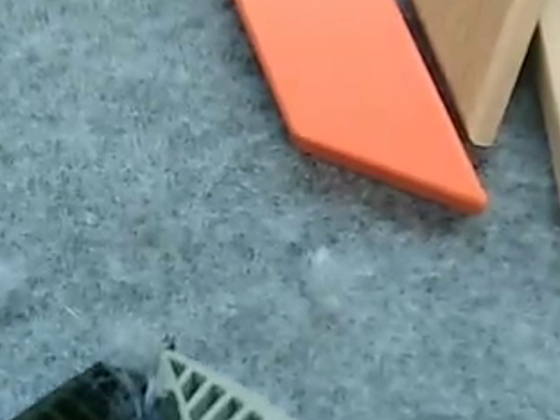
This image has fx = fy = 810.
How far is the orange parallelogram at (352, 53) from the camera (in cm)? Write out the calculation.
Real span ≈ 2.5 cm
Edges: (274, 90), (407, 28)
Span in the image = √((407 - 274)² + (90 - 28)²) = 147 px
Distance from the camera = focal length · real span / span in the image = 810 · 2.5 / 147 = 13.8 cm
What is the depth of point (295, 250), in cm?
14.7
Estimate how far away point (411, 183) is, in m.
0.14
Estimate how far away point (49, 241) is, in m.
0.16
